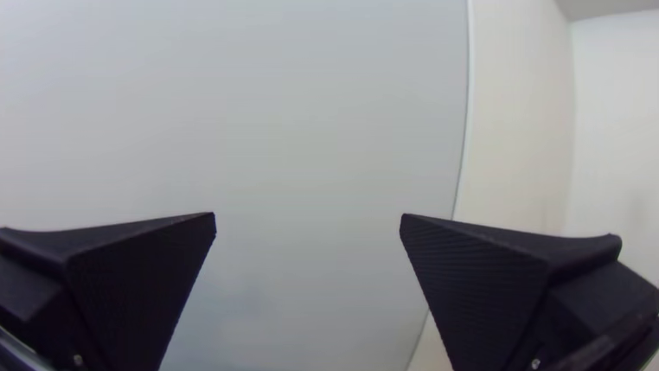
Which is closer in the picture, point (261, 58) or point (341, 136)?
point (261, 58)

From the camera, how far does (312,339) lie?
482mm

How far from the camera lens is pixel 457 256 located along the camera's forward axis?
0.07 meters

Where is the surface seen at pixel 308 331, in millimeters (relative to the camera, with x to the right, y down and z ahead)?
(-33, 257, 475)

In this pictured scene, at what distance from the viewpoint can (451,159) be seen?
0.57 meters

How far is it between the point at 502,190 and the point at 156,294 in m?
0.79

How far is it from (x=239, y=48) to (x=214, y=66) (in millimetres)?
42

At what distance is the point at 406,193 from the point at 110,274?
0.51 metres

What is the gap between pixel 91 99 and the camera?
10.51 inches

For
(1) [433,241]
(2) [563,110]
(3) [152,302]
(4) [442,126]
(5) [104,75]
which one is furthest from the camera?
(2) [563,110]

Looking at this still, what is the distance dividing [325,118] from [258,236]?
19.5 cm

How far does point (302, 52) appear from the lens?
0.39 metres

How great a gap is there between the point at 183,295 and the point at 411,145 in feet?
1.59

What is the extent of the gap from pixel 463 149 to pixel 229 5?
0.52 meters

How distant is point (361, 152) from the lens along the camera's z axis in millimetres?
466

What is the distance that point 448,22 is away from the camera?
1.720 feet

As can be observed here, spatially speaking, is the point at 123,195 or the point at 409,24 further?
the point at 409,24

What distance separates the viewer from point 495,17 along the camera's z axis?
0.57m

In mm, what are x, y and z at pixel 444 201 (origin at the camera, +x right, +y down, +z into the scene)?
(239, 39, 586)

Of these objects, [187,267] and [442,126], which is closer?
[187,267]

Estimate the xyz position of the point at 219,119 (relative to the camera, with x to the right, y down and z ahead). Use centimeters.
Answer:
(-14.0, -8.2, 35.4)

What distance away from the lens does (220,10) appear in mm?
324

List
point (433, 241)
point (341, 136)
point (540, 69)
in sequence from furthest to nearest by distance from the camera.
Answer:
1. point (540, 69)
2. point (341, 136)
3. point (433, 241)
